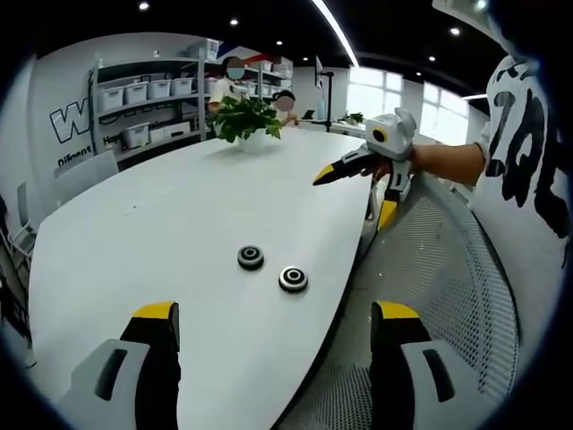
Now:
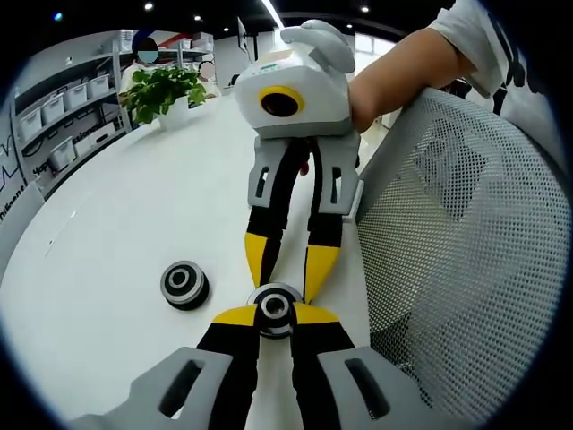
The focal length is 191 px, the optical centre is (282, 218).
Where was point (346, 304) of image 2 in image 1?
[330, 290]
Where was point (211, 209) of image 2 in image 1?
[274, 224]
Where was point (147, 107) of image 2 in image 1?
[231, 128]
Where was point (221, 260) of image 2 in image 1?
[273, 252]
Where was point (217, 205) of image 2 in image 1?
[277, 223]
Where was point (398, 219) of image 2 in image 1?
[381, 257]
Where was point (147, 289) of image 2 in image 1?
[225, 255]
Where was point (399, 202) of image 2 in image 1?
[385, 246]
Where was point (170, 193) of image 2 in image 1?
[248, 206]
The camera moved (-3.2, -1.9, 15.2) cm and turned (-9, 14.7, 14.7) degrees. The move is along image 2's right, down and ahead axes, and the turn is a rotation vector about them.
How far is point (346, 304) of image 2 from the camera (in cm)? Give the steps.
Same point in image 1: (330, 290)
Lens distortion: too large to triangulate
Depth by eye: about 13.9 cm
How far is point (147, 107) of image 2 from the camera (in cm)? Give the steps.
Same point in image 1: (231, 128)
Lens distortion: too large to triangulate
Depth by eye: about 49.2 cm
